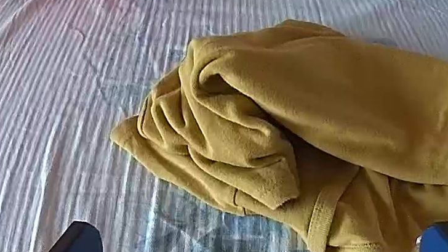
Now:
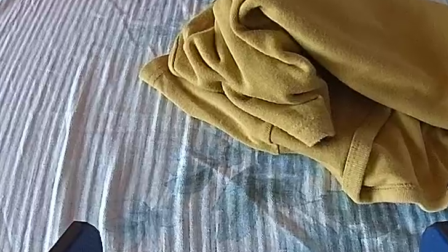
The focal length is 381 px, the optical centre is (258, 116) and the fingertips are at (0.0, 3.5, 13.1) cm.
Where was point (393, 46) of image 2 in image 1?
[361, 102]
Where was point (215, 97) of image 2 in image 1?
[182, 159]
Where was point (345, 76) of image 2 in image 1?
[310, 136]
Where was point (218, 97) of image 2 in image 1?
[185, 160]
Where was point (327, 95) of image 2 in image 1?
[292, 156]
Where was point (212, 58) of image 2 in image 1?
[177, 122]
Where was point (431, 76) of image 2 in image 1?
[401, 129]
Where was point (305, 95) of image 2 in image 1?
[268, 159]
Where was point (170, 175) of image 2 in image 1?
[140, 236]
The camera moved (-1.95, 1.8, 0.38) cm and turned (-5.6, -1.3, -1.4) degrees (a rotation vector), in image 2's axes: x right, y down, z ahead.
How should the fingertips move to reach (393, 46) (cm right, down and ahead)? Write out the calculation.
Same point in image 1: (361, 102)
Lens distortion: too large to triangulate
Depth by eye ~ 28.9 cm
Right of the camera ~ 10.9 cm
Down from the camera ~ -5.6 cm
From the fingertips = (right, down, depth) - fingertips = (10.9, -5.6, 28.9) - (0.0, 3.5, 13.1) = (10.9, -9.1, 15.8) cm
Between the fingers? no
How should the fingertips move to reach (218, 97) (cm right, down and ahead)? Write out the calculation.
Same point in image 1: (185, 160)
Lens distortion: too large to triangulate
Depth by eye ~ 27.6 cm
Right of the camera = (x - centre x) * depth / focal length = (218 - 258) * 27.6 / 381 = -2.9 cm
Down from the camera = (y - centre y) * depth / focal length = (97 - 116) * 27.6 / 381 = -1.4 cm
From the fingertips = (right, down, depth) - fingertips = (-2.9, -1.4, 27.6) - (0.0, 3.5, 13.1) = (-2.9, -4.9, 14.5) cm
Between the fingers? no
